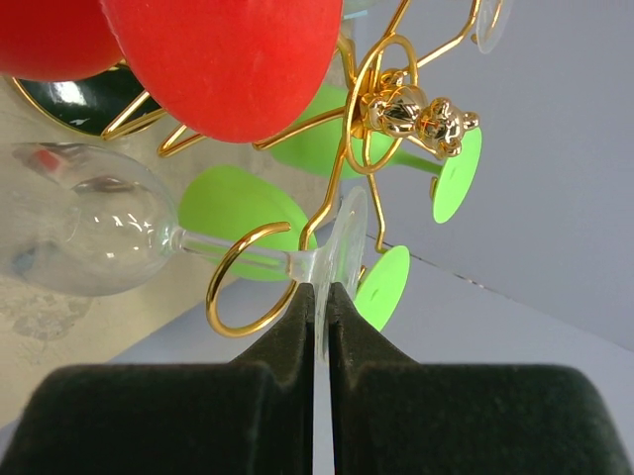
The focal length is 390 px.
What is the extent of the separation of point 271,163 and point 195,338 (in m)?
0.28

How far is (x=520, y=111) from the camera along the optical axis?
534 millimetres

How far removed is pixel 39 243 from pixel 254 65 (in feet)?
0.38

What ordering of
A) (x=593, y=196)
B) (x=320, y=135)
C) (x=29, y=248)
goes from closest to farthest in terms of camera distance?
(x=29, y=248)
(x=320, y=135)
(x=593, y=196)

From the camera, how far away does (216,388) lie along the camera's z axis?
1.29 inches

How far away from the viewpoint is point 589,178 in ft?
1.71

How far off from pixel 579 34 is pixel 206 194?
18.79 inches

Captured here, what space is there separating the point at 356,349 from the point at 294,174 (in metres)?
0.57

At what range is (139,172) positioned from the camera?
17.1 centimetres

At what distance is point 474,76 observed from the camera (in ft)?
1.80

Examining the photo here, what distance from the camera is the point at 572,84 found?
485mm

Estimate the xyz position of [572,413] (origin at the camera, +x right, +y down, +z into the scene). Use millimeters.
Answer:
(20, 14, 31)

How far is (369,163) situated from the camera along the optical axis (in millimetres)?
213

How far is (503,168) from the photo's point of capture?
1.913 feet

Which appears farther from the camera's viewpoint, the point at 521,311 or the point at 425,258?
the point at 425,258

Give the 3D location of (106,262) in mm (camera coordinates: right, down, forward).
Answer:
(-88, 8, 156)

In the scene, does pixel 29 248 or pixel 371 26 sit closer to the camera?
pixel 29 248
